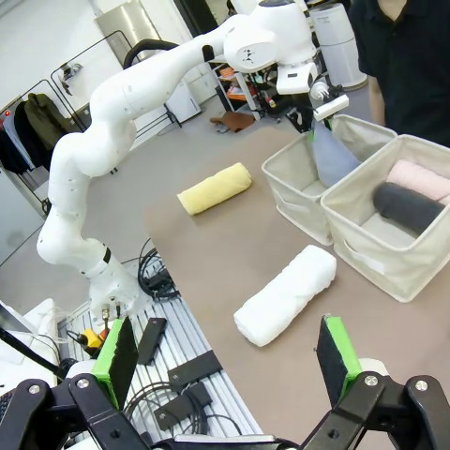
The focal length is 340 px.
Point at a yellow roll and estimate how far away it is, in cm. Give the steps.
Location: (215, 187)
Endpoints: (182, 205), (249, 172)
Apparent span = √((249 − 182)² + (205 − 172)²) = 75 px
Real span ≈ 21.4 cm
Distance = focal length × real span ÷ apparent span = 340 × 21.4 ÷ 75 = 97.0 cm
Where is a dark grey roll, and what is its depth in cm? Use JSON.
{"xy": [406, 207], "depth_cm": 62.0}
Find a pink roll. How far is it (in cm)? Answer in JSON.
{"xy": [423, 179], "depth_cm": 63.5}
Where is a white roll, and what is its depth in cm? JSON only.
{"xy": [285, 293], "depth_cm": 60.9}
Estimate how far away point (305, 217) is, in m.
0.74
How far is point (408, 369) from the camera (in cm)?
46.9
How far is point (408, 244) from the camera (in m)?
0.63
